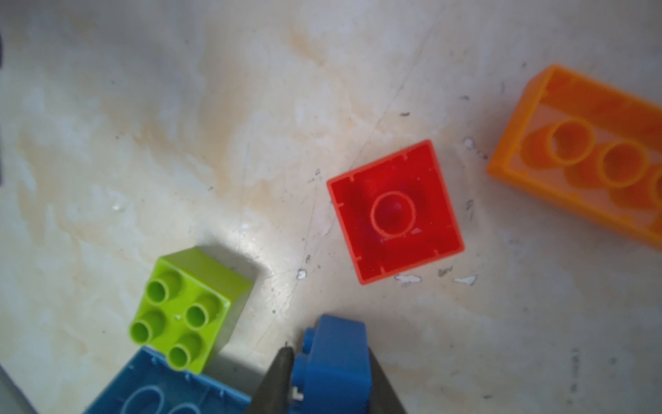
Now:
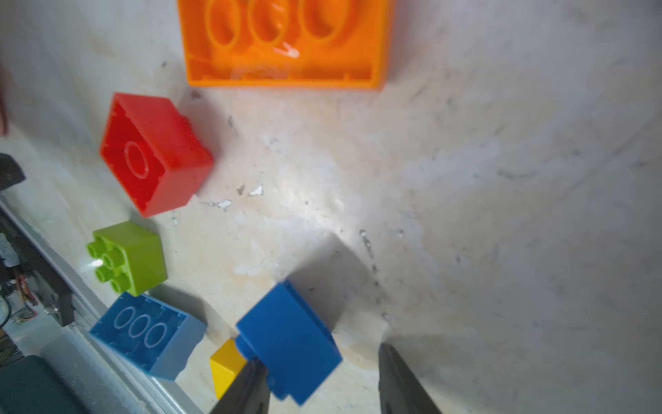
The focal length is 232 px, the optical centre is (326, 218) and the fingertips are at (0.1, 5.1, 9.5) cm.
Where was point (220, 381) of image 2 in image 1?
out of view
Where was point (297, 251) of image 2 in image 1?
[488, 353]
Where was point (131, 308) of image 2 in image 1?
[157, 390]
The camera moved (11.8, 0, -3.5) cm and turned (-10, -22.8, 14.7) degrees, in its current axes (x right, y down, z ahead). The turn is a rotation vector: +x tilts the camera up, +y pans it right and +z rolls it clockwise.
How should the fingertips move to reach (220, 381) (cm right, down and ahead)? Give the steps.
In image 1: out of view, so can't triangulate
Estimated depth: about 13.5 cm
Right of the camera: about -6.2 cm
Down from the camera: about 8.8 cm
From the fingertips = (right, down, depth) - fingertips = (-6.2, 8.8, 13.5) - (0.1, 5.1, 9.5) = (-6.3, 3.7, 4.0) cm
Between the fingers? no
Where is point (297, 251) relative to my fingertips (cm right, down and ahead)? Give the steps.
In image 1: (488, 353)
Lens distortion: small
With the camera's turn undone = (488, 353) rotated by (10, 22.8, -14.7) degrees = (708, 281)
Shift in x = 708 - 297 = 411 px
Pixels from centre = 708 - 326 = 382 px
Depth = (focal length * move right - pixels from centre * move ahead) / shift = (232 * 11.8 - 382 * (-3.5)) / 411 = (2737.6 - (-1337)) / 411 = 4074.6 / 411 = 9.9 cm
Right of the camera = (x - centre x) * depth / focal length = (297 - 326) * 9.9 / 232 = -1.2 cm
Down from the camera = (y - centre y) * depth / focal length = (251 - 218) * 9.9 / 232 = 1.4 cm
From the fingertips = (right, down, depth) - fingertips = (-1.2, 1.4, 9.9) - (0.1, 5.1, 9.5) = (-1.3, -3.7, 0.4) cm
Between the fingers? no
